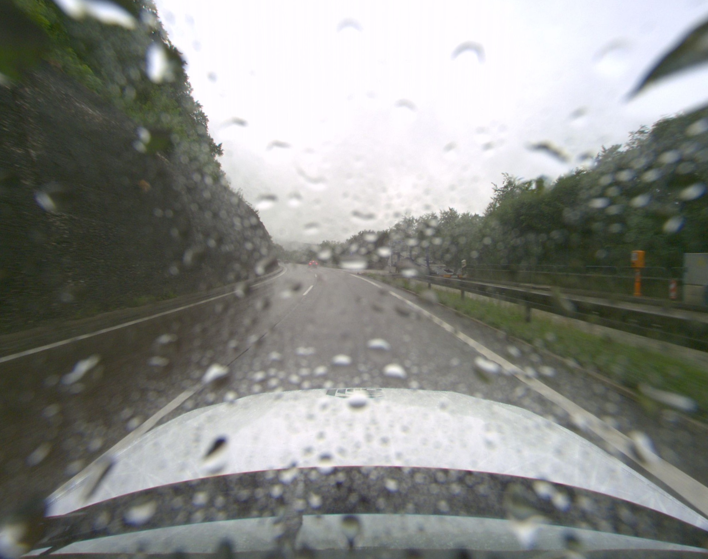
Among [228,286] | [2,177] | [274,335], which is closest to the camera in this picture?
[274,335]

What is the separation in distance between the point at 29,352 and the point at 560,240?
32793mm

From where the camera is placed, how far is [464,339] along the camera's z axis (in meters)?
6.48

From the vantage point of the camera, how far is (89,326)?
871 cm

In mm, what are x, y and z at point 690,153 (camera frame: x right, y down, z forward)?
(16358, -6075, 16419)

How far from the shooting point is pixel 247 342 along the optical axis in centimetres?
667

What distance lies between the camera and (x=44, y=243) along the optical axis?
875cm

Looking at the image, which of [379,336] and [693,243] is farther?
[693,243]

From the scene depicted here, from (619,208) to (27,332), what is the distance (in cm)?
2813

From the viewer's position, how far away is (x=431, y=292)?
13.3m

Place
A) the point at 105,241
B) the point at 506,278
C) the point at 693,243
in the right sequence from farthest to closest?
the point at 506,278, the point at 693,243, the point at 105,241

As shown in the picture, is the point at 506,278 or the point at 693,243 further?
the point at 506,278

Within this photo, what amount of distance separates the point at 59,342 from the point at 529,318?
969 cm

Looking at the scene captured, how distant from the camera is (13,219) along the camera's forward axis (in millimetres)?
8049

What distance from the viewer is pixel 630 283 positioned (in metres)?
13.7

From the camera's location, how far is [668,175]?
17.6 meters

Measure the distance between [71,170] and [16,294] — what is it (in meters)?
4.88

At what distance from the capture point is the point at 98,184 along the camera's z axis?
11.6 m

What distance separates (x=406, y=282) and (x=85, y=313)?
14509 mm

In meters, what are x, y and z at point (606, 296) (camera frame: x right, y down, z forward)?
(10.25, 0.64, 14.04)

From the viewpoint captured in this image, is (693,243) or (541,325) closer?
(541,325)

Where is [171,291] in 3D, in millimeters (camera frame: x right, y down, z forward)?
(-7671, 454, 14216)

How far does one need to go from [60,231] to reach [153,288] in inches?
162
